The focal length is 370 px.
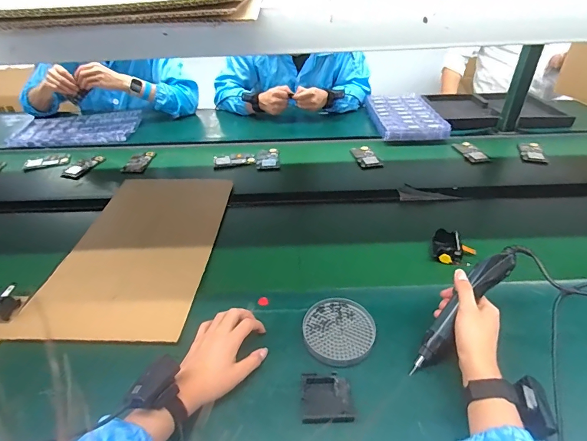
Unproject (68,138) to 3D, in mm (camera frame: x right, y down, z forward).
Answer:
(-762, -278, 1254)

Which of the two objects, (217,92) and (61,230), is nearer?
(61,230)

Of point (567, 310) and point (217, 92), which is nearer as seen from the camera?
point (567, 310)

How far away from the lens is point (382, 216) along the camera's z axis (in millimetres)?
930

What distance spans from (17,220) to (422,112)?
126.4 cm

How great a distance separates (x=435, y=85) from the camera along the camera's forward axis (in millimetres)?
1779

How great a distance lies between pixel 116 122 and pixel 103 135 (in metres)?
0.104

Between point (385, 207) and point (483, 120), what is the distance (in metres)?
0.568

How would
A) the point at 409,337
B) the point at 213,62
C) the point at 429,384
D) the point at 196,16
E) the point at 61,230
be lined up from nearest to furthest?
the point at 196,16 < the point at 429,384 < the point at 409,337 < the point at 61,230 < the point at 213,62

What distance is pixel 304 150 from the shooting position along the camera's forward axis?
114.7 cm

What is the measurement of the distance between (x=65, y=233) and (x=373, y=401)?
34.70 inches

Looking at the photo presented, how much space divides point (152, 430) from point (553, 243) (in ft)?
2.573

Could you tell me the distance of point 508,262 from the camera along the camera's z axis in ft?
1.784

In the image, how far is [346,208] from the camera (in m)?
0.919

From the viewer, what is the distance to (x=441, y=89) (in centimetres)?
178.4

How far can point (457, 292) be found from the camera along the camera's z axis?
545 mm

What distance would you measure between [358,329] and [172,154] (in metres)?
0.845

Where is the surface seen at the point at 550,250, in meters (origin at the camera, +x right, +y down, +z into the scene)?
(0.511, 0.060, 0.736)

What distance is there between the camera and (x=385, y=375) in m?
0.553

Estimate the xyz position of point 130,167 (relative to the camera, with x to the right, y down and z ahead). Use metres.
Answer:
(-0.471, -0.154, 1.072)

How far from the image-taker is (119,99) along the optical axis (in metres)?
1.461

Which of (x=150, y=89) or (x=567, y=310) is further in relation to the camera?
(x=150, y=89)

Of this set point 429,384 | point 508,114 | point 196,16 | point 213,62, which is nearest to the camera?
point 196,16
